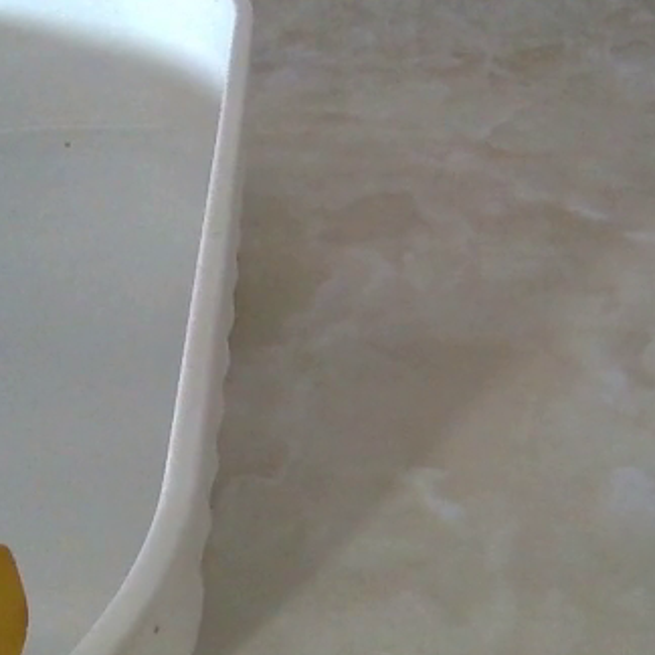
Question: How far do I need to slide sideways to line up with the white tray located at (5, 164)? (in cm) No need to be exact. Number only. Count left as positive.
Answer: 14

